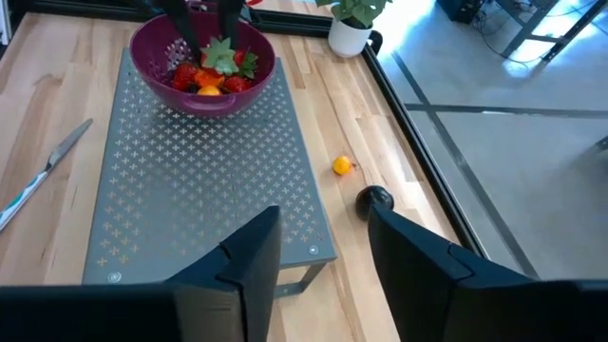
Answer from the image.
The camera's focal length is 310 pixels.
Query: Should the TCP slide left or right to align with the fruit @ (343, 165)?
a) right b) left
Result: a) right
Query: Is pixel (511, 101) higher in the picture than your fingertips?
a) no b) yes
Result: b) yes
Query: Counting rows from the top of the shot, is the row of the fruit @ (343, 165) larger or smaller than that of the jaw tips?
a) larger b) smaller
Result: b) smaller
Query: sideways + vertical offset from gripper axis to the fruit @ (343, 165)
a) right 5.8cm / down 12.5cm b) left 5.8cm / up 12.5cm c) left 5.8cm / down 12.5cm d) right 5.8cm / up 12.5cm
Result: a) right 5.8cm / down 12.5cm
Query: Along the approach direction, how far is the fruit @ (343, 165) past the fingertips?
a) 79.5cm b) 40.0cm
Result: b) 40.0cm
